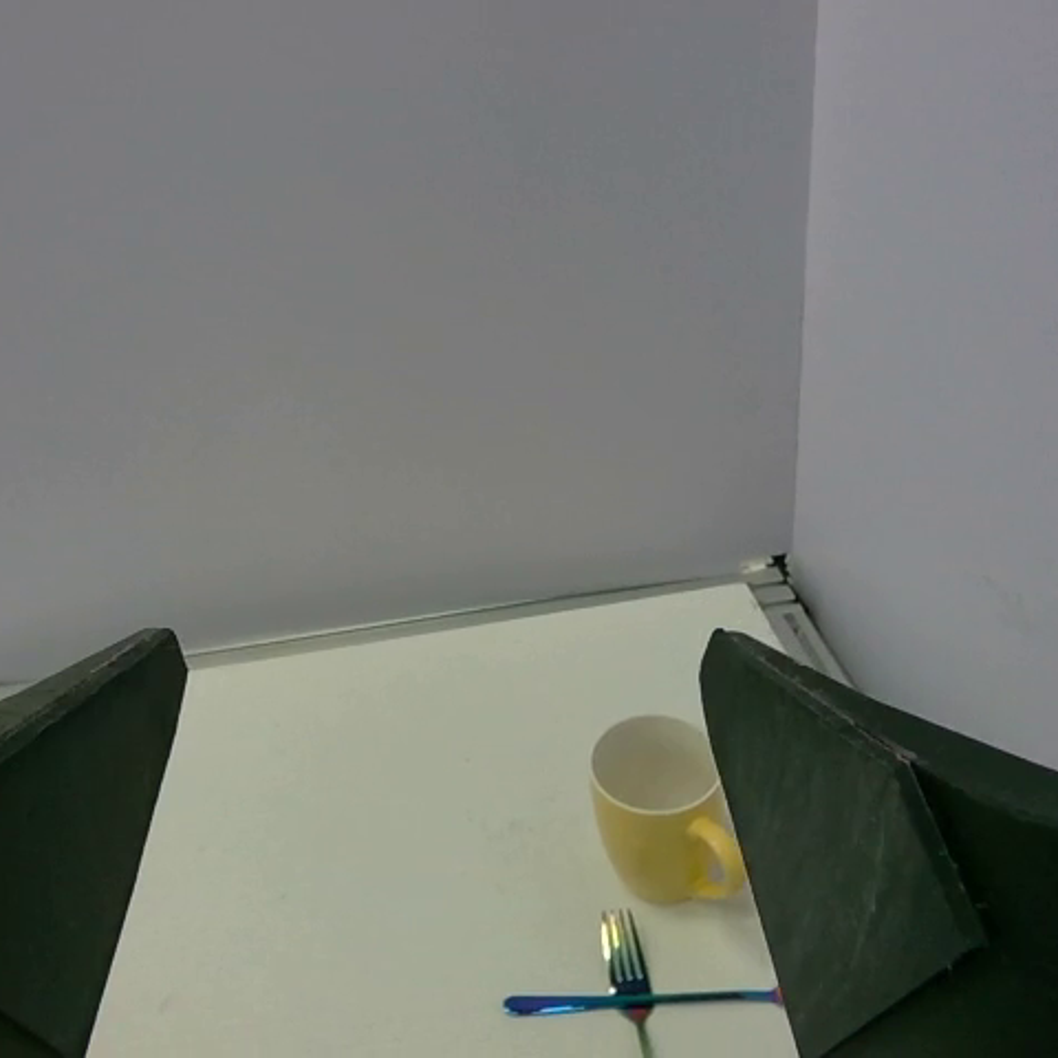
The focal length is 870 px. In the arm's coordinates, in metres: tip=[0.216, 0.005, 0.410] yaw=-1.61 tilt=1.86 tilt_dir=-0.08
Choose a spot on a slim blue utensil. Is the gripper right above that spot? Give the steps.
Slim blue utensil: at (567, 1003)
Spot straight below the gripper: below the image
Error right in the image ≈ 0.001 m
Error up in the image ≈ 0.164 m
Image right, in the arm's axes = (cos(yaw), sin(yaw)) = (cos(-1.61), sin(-1.61)) = (-0.039, -0.999)
Image up, in the arm's axes = (-sin(yaw), cos(yaw)) = (0.999, -0.039)
Move = error right × image right + error up × image up = 0.001 × (-0.039, -0.999) + 0.164 × (0.999, -0.039) = (0.164, -0.007) m
Target = tip + move = (0.216, 0.005) + (0.164, -0.007) = (0.380, -0.002) m
Length of the move = √(0.164² + (-0.007)²) = 0.164 m
Lined up (within 0.02 m)? 0.164 ≥ 0.02, so no
